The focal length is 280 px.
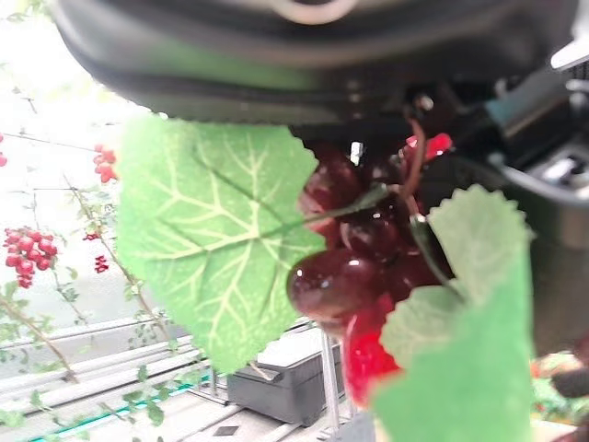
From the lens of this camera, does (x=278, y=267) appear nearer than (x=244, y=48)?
No

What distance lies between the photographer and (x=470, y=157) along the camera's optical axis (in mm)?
62

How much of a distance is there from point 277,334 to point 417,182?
69 mm

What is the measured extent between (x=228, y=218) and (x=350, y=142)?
0.146 feet

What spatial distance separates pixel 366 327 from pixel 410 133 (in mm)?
60

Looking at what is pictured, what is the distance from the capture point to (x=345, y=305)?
9.1cm

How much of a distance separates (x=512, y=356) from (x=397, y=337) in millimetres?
26

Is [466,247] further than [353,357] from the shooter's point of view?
No

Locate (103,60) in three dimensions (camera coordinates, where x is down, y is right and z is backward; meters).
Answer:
(-0.031, -0.038, -0.052)

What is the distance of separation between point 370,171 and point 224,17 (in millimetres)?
57

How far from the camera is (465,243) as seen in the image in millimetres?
67

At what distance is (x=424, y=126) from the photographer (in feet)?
0.21

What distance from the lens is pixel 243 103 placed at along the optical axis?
0.06 metres

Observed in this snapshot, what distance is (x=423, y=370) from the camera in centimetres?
7.1

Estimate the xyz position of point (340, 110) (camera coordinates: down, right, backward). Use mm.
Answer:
(-26, 7, -61)

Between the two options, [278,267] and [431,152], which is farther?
[278,267]

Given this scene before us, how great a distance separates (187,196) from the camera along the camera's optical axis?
8.5cm

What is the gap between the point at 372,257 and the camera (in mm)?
91

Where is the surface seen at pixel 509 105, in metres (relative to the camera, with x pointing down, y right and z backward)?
(-0.024, 0.039, -0.055)

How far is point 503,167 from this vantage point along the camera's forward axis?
0.06 m

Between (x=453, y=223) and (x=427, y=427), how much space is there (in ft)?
0.16
